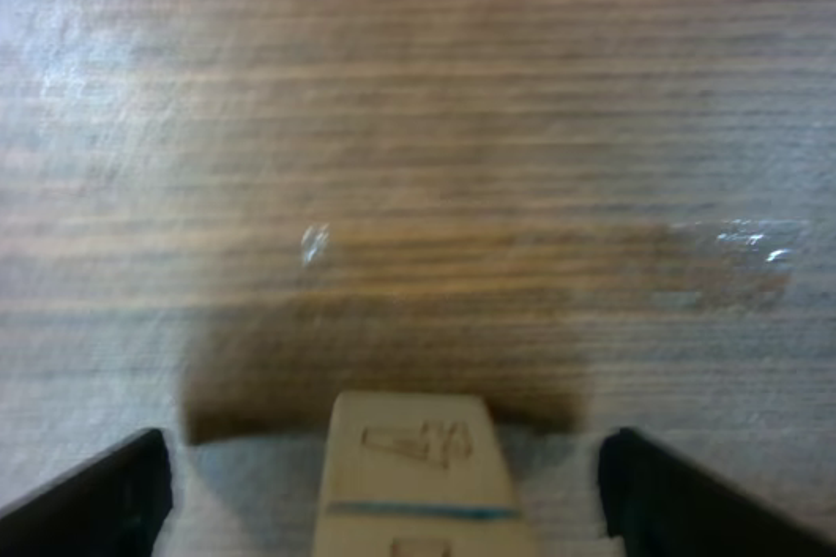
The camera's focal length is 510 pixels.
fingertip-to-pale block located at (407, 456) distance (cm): 1.3
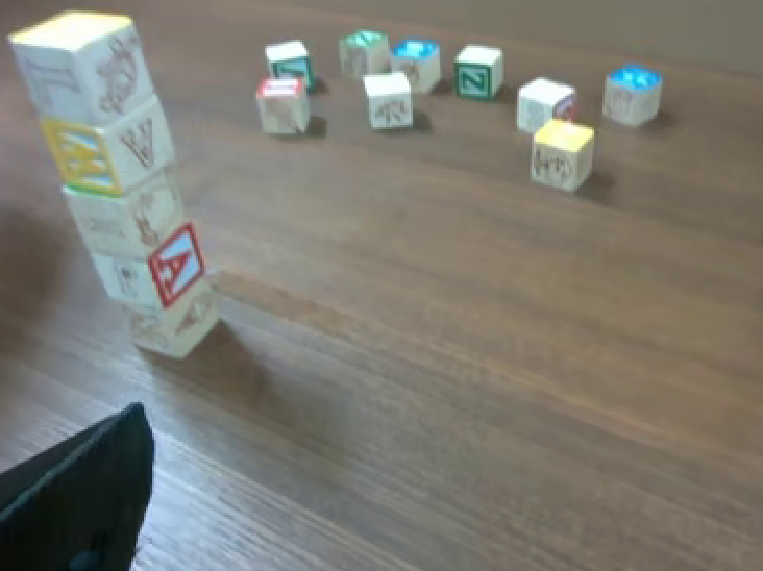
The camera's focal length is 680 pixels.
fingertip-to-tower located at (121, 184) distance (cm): 21.4
